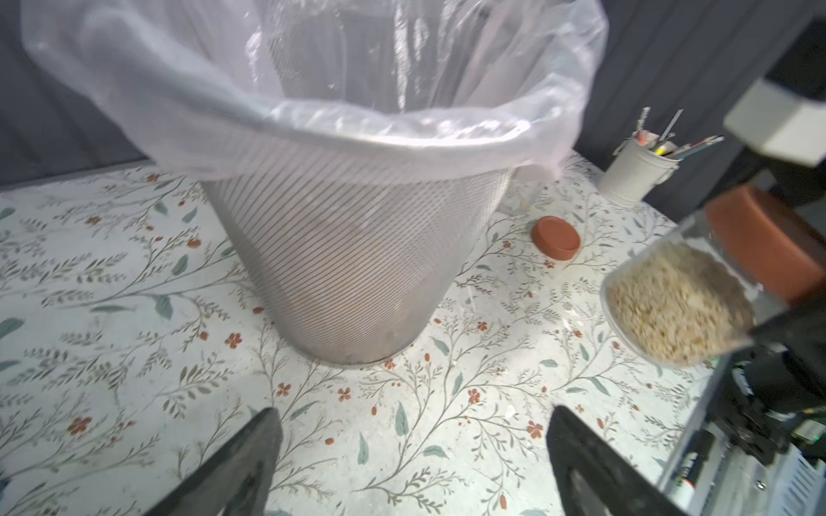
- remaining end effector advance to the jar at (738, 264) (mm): 81
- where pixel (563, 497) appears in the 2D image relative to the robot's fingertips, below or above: below
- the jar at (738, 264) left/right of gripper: right
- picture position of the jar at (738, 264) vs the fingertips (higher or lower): higher
